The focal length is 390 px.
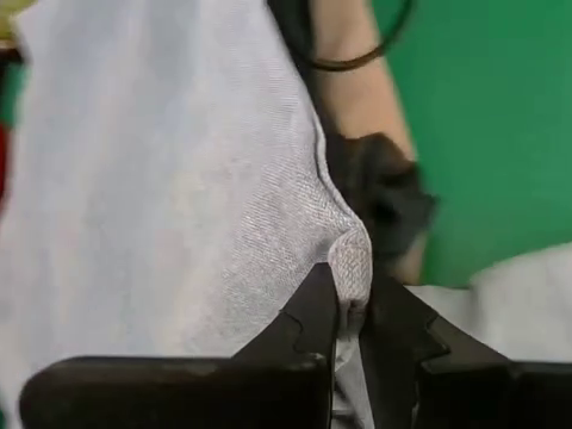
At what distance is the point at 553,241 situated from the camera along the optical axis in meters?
0.193

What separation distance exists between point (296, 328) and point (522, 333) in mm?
133

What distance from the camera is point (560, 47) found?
22.9 centimetres

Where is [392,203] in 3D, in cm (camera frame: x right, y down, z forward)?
(4.5, -0.5, 16.0)

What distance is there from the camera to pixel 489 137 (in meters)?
0.225

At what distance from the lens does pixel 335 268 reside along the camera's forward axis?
0.097 metres

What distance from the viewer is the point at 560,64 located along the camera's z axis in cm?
22.5

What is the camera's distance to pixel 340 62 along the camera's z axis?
0.847 ft

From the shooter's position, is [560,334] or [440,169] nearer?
[560,334]

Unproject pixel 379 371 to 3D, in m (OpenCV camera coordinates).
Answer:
(0.018, 0.031, 0.075)

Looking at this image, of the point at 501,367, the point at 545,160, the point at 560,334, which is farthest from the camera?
the point at 545,160

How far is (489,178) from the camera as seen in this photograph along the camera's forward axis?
8.52 inches

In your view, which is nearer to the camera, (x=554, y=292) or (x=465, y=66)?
(x=554, y=292)

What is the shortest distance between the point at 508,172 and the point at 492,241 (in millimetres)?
42

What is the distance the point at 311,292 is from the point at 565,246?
0.149 m

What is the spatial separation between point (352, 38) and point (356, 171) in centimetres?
15.6

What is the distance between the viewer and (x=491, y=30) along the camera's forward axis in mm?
251

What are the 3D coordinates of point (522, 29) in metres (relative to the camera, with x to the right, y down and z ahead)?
(0.153, -0.120, 0.243)

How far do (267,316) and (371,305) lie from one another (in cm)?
7.4

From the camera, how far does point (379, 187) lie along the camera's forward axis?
160mm

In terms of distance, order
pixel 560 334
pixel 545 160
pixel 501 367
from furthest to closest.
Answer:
pixel 545 160 > pixel 560 334 > pixel 501 367

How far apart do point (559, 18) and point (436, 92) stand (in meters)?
0.087

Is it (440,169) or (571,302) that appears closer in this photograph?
(571,302)
